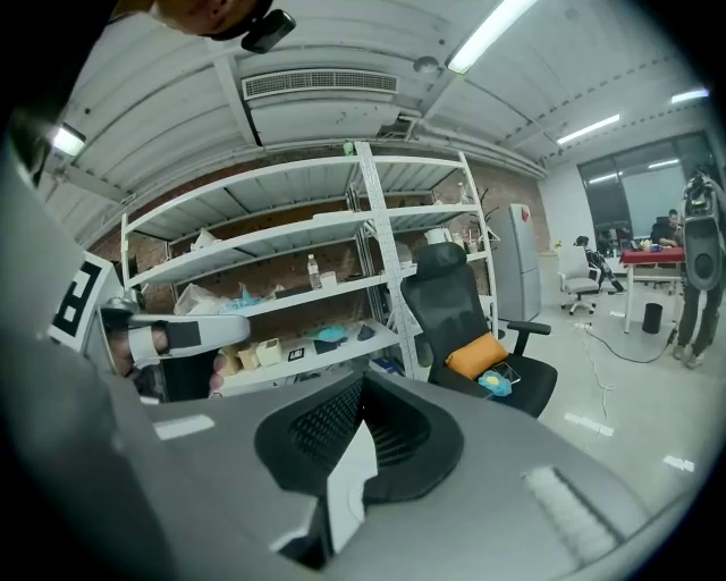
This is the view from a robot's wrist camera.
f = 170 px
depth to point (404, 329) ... 111.0cm
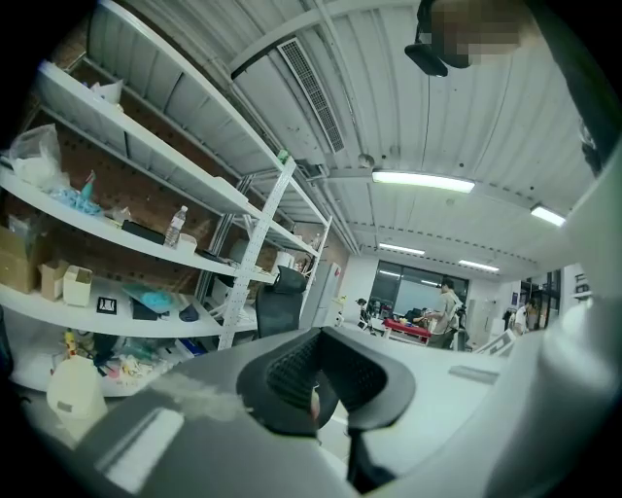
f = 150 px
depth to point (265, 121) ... 124.3cm
